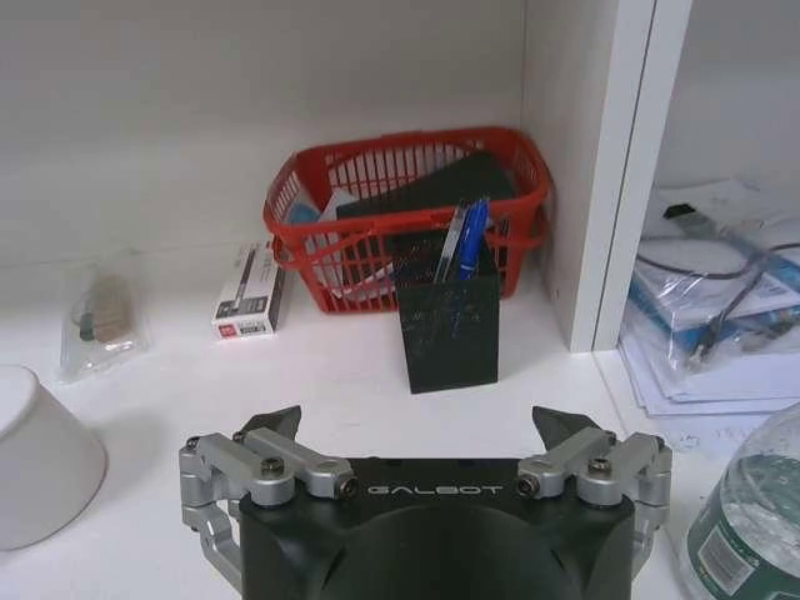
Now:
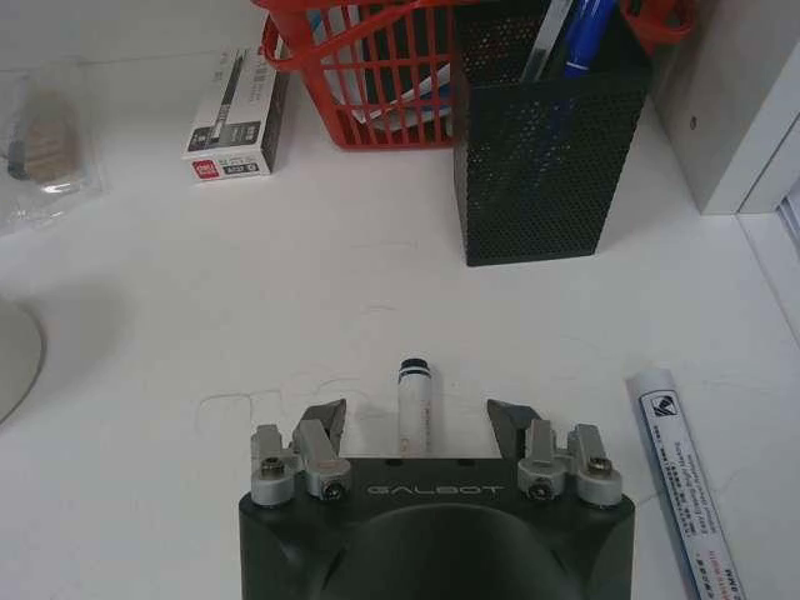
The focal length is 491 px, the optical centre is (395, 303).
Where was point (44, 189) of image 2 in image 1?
[106, 347]
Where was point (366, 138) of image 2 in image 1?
[342, 306]
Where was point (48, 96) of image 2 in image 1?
[109, 279]
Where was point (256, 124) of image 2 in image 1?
[265, 298]
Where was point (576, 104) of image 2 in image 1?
[460, 293]
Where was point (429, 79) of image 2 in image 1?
[382, 269]
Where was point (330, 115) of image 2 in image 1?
[317, 293]
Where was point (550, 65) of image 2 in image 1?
[452, 266]
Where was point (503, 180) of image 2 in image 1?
[425, 337]
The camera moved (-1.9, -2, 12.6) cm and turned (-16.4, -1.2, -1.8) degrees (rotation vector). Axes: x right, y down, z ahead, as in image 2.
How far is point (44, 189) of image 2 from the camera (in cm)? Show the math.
In image 1: (106, 347)
Lens distortion: small
Without the rotation = (106, 347) rotated by (16.4, 1.2, 1.8) degrees = (116, 196)
Parallax in x = 116 - 44 = 72 px
Pixels from centre = 116 - 395 = -279 px
Depth = (focal length * move right - pixels from centre * move ahead) / parallax = (491 * (-1.9) - (-279) * 12.6) / 72 = (-932.9 - (-3515.4)) / 72 = 2582.5 / 72 = 35.9 cm
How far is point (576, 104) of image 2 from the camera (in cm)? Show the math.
In image 1: (460, 293)
Lens distortion: small
Without the rotation = (460, 293) rotated by (16.4, 1.2, 1.8) degrees = (477, 150)
Parallax in x = 477 - 576 = -99 px
Pixels from centre = 477 - 395 = 82 px
Depth = (focal length * move right - pixels from centre * move ahead) / parallax = (491 * (-1.9) - 82 * 12.6) / (-99) = (-932.9 - 1033.2) / (-99) = -1966.1 / (-99) = 19.9 cm
